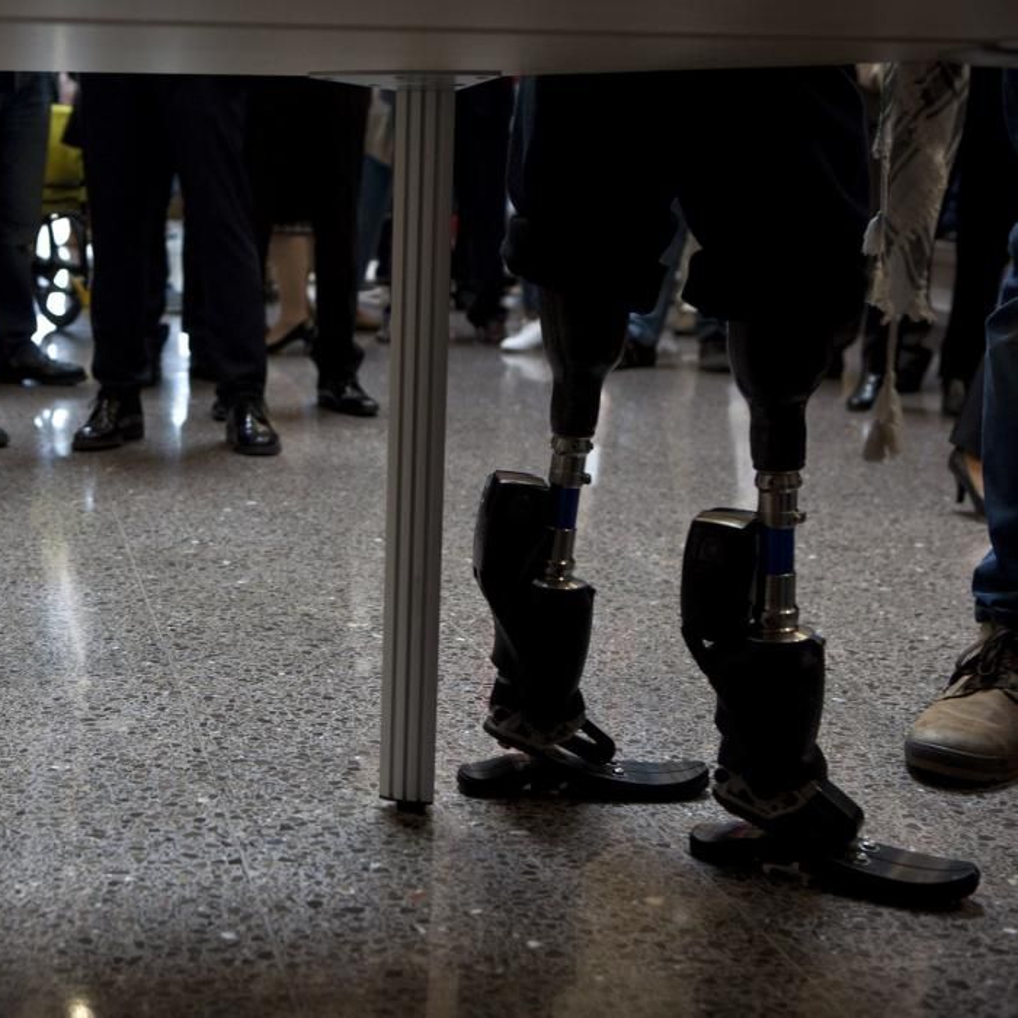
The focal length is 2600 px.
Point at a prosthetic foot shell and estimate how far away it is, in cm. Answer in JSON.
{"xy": [841, 867], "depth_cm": 244.7}
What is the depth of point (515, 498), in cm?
257.2
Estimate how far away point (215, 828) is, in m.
2.581
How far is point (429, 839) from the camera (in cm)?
255.6
